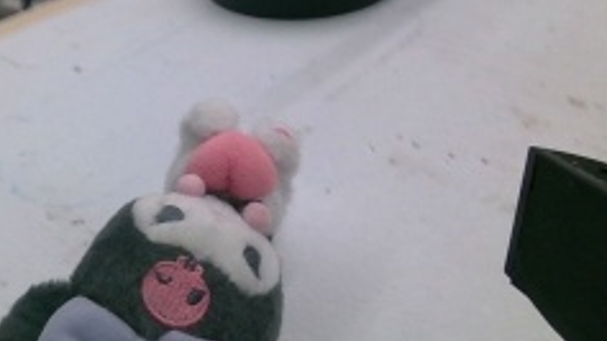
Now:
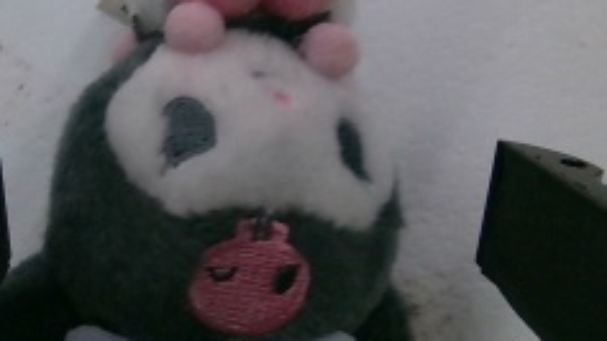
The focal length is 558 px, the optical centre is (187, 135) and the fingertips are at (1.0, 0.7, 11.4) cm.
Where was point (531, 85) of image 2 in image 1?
[402, 314]
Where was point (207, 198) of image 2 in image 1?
[168, 238]
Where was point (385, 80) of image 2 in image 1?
[310, 290]
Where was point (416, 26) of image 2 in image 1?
[337, 265]
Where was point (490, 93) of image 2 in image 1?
[375, 311]
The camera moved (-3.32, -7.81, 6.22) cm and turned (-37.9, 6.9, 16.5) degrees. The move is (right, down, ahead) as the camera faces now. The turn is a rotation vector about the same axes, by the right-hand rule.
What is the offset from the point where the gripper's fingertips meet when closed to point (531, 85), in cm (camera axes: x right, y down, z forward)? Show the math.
Match in image 1: (402, 314)
Lens distortion: small
With the camera's turn undone = (402, 314) rotated by (37.9, -6.9, -16.5) degrees = (321, -126)
Shift in y = -126 - 85 = -211 px
Pixels from centre = -126 - 135 = -261 px
Depth = (focal length × move down - pixels from centre × move ahead) / shift = (558 × (-7.81) - (-261) × 6.22) / (-211) = (-4357.98 - (-1623.42)) / (-211) = -2734.56 / (-211) = 13.0 cm
Right of the camera = (x - centre x) × depth / focal length = (531 - 187) × 13.0 / 558 = 8.0 cm
Down from the camera = (y - centre y) × depth / focal length = (85 - 135) × 13.0 / 558 = -1.2 cm
From the fingertips = (right, down, depth) - fingertips = (8.0, -1.2, 13.0) - (1.0, 0.7, 11.4) = (7.0, -1.9, 1.6) cm
Between the fingers? no
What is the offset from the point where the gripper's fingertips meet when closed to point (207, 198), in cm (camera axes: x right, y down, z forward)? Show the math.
Match in image 1: (168, 238)
Lens distortion: small
With the camera's turn undone = (168, 238) rotated by (37.9, -6.9, -16.5) degrees = (68, -138)
Shift in y = -138 - 198 = -336 px
Pixels from centre = -138 - 135 = -273 px
Depth = (focal length × move down - pixels from centre × move ahead) / shift = (558 × (-7.81) - (-273) × 6.22) / (-336) = (-4357.98 - (-1698.06)) / (-336) = -2659.92 / (-336) = 7.9 cm
Right of the camera = (x - centre x) × depth / focal length = (207 - 187) × 7.9 / 558 = 0.3 cm
Down from the camera = (y - centre y) × depth / focal length = (198 - 135) × 7.9 / 558 = 0.9 cm
From the fingertips = (right, down, depth) - fingertips = (0.3, 0.9, 7.9) - (1.0, 0.7, 11.4) = (-0.7, 0.2, -3.5) cm
Between the fingers? maybe
